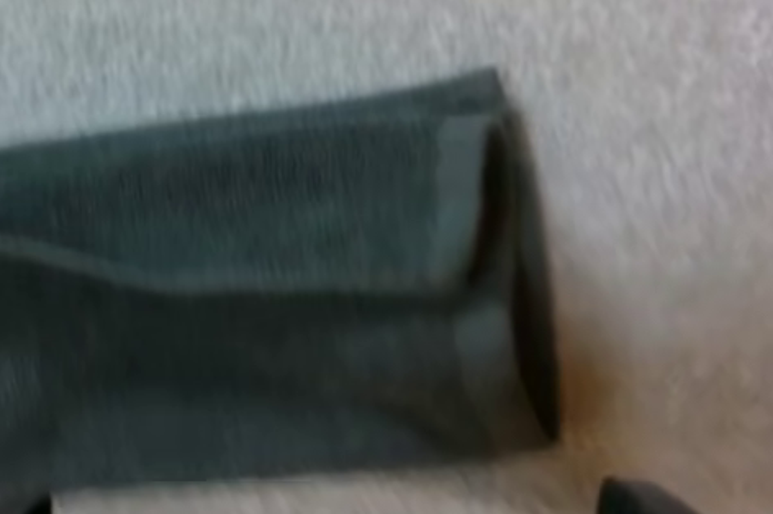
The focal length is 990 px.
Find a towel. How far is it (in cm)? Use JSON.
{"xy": [300, 290], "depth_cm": 28.1}
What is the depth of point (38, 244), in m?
0.31
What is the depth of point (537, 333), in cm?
26.5
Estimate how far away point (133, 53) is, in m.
0.31
